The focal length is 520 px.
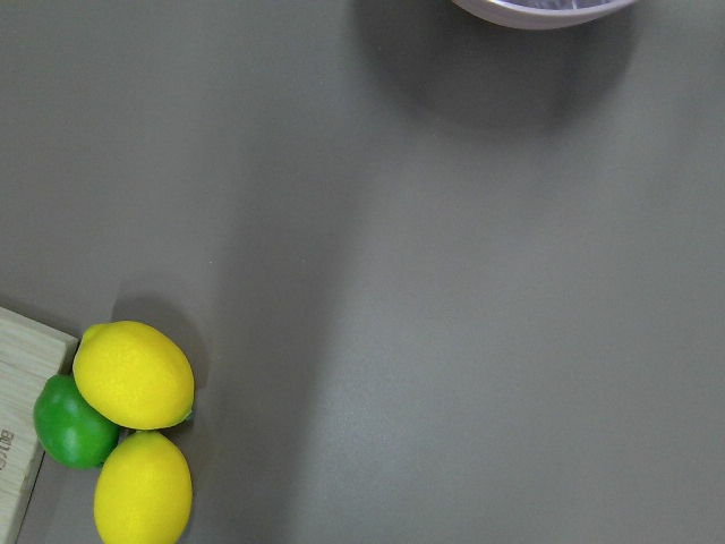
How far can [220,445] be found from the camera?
1.334 feet

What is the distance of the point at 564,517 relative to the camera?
1.279 ft

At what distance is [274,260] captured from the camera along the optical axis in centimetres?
39.5

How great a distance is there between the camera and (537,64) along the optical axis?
14.61 inches

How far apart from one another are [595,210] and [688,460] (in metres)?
0.20

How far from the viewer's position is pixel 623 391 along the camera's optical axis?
14.99 inches

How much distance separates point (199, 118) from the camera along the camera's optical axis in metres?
0.39

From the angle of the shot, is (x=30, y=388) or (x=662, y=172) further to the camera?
(x=30, y=388)

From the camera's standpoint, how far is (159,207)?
399 mm

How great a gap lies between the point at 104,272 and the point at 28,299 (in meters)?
0.07

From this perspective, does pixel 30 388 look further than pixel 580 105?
Yes

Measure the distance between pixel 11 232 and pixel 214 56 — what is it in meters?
0.21

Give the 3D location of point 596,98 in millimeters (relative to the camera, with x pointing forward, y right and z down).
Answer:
(369, 164, -122)

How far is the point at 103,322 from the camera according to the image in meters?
0.41

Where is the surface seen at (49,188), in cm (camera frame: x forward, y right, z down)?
(40.5, -24.4, -6.3)

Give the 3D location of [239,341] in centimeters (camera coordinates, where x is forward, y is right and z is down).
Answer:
(40.1, -9.5, 5.5)

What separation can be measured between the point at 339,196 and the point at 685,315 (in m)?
0.26

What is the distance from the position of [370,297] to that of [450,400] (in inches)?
3.82

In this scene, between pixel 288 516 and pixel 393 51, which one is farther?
pixel 288 516

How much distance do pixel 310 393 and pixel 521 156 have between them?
0.768ft

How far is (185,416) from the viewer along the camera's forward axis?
38.2cm
